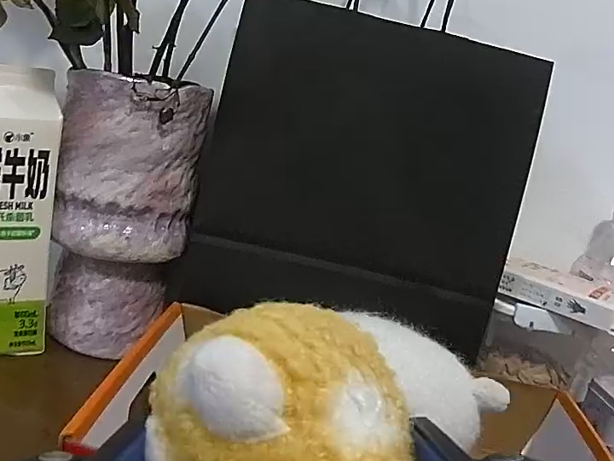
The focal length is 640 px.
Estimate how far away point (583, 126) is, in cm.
57.5
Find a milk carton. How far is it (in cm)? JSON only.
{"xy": [9, 132], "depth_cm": 43.9}
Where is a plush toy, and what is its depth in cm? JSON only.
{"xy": [279, 417], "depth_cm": 11.7}
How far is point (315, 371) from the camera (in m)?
0.125
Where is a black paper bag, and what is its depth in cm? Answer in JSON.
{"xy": [369, 155], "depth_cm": 48.4}
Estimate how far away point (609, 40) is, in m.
0.550
